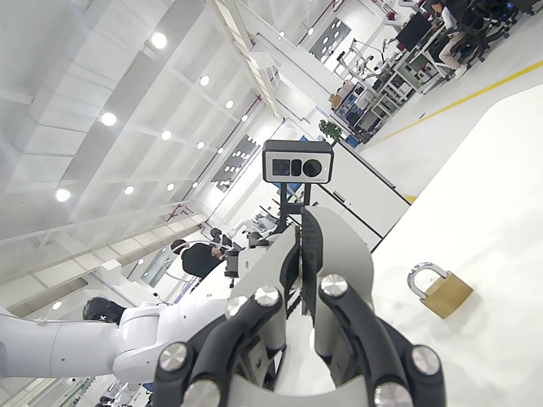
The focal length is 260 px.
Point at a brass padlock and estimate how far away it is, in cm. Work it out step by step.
Position in the image: (449, 291)
Edge pixels: (424, 303), (449, 271)
Apparent size = √((449 - 424)² + (303 - 271)²) = 41 px
Actual size ≈ 4.2 cm
Distance from the camera = focal length × actual size / apparent size = 260 × 4.2 / 41 = 26.6 cm
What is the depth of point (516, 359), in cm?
18.7
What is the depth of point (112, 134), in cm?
393.6
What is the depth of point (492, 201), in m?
0.323
